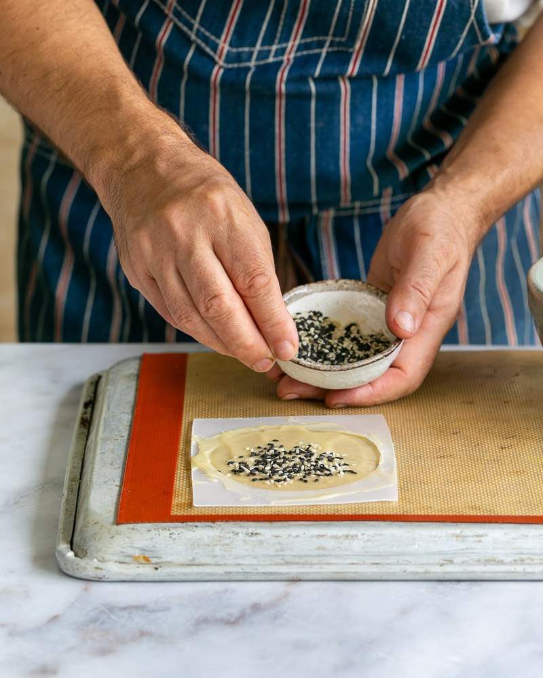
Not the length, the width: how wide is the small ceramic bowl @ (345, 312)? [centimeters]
8.5 centimeters
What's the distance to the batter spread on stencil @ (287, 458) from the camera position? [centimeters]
78.6 centimeters
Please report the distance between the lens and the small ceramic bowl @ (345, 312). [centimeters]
89.6 centimeters
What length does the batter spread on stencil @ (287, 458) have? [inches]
4.3 inches
